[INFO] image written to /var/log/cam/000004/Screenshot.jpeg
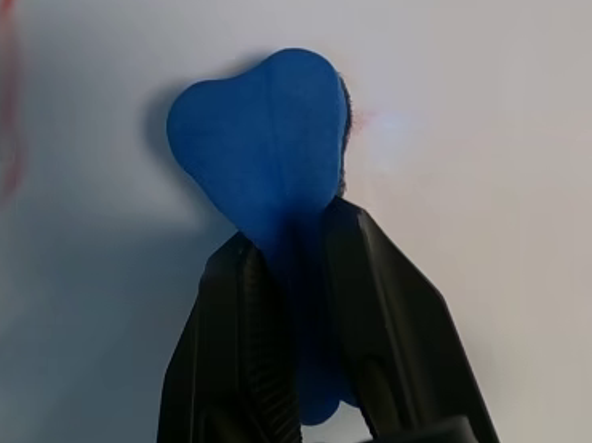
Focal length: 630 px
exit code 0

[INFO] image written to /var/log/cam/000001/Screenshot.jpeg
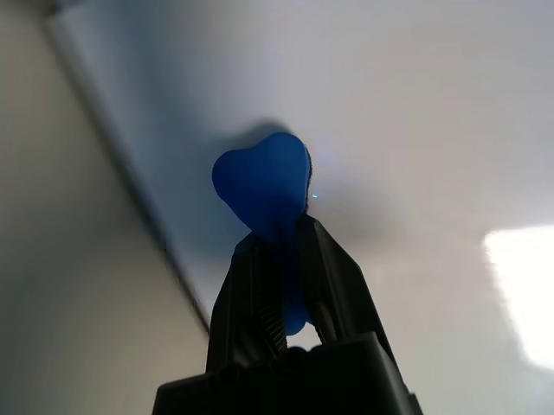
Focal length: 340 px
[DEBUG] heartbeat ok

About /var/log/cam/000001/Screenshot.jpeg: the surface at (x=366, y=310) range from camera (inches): 3.3
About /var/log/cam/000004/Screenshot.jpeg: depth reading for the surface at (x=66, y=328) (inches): 6.7
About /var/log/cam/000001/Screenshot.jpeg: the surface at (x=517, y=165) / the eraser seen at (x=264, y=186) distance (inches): 3.9
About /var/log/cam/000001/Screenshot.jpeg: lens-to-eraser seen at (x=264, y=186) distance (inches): 5.0
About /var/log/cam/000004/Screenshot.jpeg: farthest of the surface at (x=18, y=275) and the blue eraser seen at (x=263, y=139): surface at (x=18, y=275)
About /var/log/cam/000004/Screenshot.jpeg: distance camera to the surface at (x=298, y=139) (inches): 4.9
